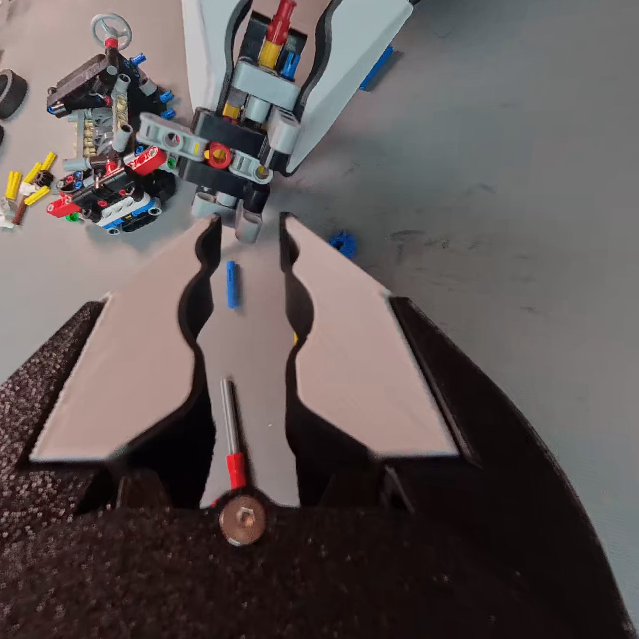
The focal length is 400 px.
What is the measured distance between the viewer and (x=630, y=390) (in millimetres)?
145

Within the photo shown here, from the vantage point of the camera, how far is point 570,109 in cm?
16.2

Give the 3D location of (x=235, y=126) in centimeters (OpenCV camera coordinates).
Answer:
(-2.7, -6.2, 11.8)

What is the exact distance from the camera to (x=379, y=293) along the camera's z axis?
0.101 metres

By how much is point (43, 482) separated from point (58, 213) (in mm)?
217

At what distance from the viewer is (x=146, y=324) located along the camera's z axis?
84 millimetres

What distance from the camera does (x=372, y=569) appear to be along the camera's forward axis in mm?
54

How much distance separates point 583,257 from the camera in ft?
0.505

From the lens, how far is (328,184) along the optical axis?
0.190 m

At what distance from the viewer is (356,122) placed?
19.1 centimetres

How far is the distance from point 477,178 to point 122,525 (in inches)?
6.68

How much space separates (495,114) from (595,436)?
124 mm

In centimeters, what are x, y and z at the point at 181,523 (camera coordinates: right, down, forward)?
(-1.8, 2.5, 5.4)

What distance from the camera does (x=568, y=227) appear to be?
0.514ft

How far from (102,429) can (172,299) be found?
0.035m

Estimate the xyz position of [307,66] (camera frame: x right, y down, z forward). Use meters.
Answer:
(-0.008, -0.141, 0.206)
